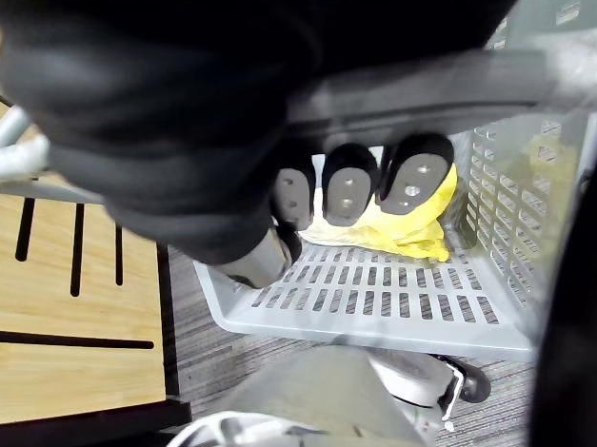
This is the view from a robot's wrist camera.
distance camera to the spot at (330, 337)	26 centimeters
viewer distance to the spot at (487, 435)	49 centimeters
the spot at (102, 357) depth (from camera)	53 centimeters
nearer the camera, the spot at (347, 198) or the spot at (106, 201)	the spot at (106, 201)
